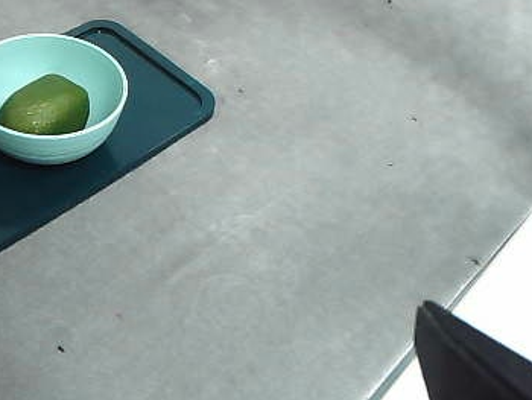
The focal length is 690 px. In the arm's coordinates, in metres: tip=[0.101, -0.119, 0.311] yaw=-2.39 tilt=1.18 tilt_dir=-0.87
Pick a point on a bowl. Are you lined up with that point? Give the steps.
Bowl: at (46, 146)
Where the gripper would land if lowered vertically: below the image
Gap right in the image ~ -0.081 m
Gap up in the image ~ 0.297 m
Image right, in the arm's axes = (cos(yaw), sin(yaw)) = (cos(-2.39), sin(-2.39)) = (-0.731, -0.683)
Image up, in the arm's axes = (-sin(yaw), cos(yaw)) = (0.683, -0.731)
Move = gap right * image right + gap up * image up = -0.081 * (-0.731, -0.683) + 0.297 * (0.683, -0.731) = (0.262, -0.162) m
New position = tip + move = (0.101, -0.119) + (0.262, -0.162) = (0.363, -0.281) m
Distance to move = sqrt(0.262**2 + (-0.162)**2) = 0.308 m
Lined up (within 0.02 m)? 0.308 >= 0.02, so no
